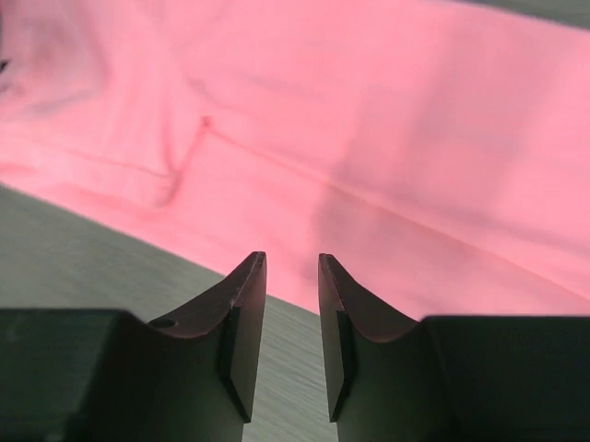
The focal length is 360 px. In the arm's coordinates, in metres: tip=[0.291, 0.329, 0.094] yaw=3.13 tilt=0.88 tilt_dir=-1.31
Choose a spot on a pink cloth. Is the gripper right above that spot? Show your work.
Pink cloth: pixel (404, 138)
Going straight down, the gripper lands at: (331, 244)
Gap right in the image ≈ 0.042 m
Gap up in the image ≈ 0.062 m
Image right, in the arm's axes = (cos(yaw), sin(yaw)) = (cos(3.13), sin(3.13)) = (-1.000, 0.012)
Image up, in the arm's axes = (-sin(yaw), cos(yaw)) = (-0.012, -1.000)
Move = gap right · image right + gap up · image up = 0.042 · (-1.000, 0.012) + 0.062 · (-0.012, -1.000) = (-0.043, -0.061) m
Goal = tip + move = (0.291, 0.329) + (-0.043, -0.061) = (0.248, 0.268) m
Distance to move = √((-0.043)² + (-0.061)²) = 0.075 m
Lined up (within 0.02 m)? 0.075 ≥ 0.02, so no
